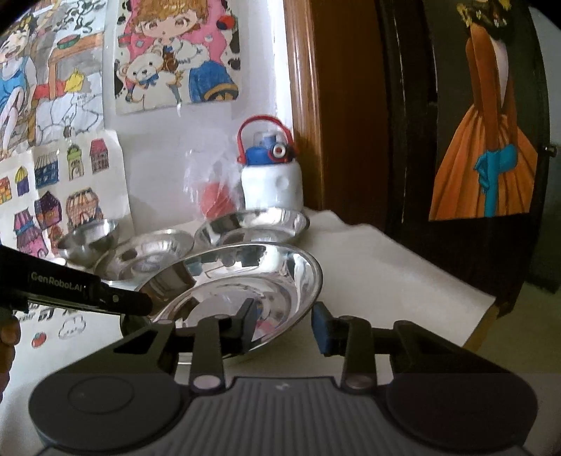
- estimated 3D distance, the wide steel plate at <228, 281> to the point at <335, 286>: 113 millimetres.
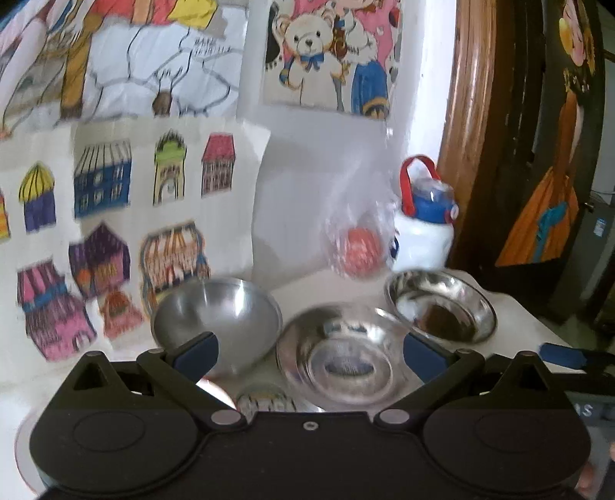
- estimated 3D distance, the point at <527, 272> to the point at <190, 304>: 1087 millimetres.
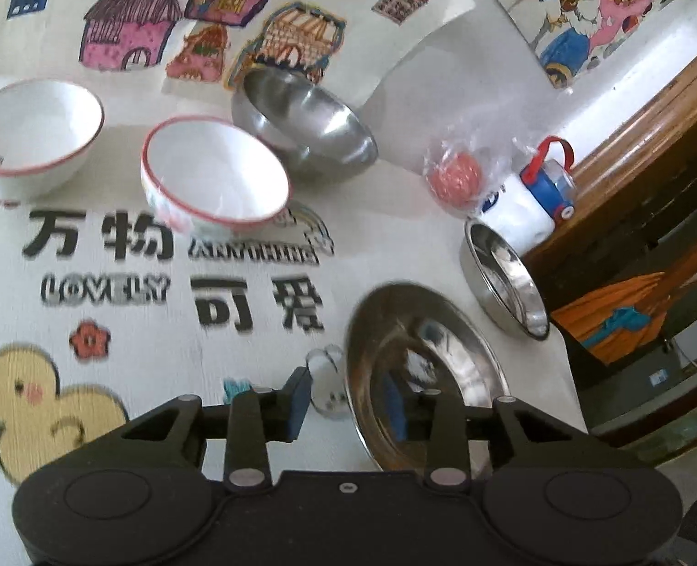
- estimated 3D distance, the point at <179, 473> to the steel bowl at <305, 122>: 278 millimetres.
